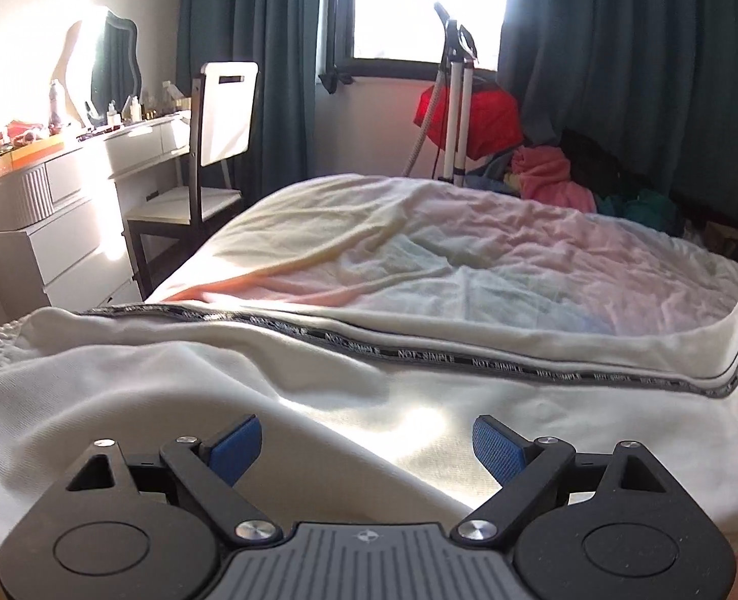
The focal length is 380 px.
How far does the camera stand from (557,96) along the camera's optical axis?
1332 millimetres

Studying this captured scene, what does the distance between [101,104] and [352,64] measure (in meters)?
1.142

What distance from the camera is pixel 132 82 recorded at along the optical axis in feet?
3.926

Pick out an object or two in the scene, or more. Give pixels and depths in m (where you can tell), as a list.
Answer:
- mirror [110, 61]
- white dresser [75, 203]: 0.807 m
- cream-white garment [313, 381]: 0.241 m
- dark chair [211, 143]: 1.129 m
- bed [466, 240]: 0.504 m
- bright window [426, 15]

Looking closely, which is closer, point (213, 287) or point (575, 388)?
point (575, 388)

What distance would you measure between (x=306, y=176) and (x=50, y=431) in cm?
173.7

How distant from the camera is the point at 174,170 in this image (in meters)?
1.681

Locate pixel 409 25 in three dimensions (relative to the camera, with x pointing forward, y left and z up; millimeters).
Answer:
(1438, -191, 1304)

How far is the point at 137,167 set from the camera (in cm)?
104.3

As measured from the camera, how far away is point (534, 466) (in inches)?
3.19

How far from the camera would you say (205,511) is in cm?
6.3

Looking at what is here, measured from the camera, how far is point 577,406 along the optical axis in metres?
0.244

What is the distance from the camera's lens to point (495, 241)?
0.513 metres

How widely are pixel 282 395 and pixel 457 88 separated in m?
1.116

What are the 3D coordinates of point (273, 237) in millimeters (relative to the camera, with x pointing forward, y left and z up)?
(464, 120, 80)

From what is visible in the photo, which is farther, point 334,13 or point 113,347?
point 334,13

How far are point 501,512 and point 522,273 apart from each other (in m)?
0.438
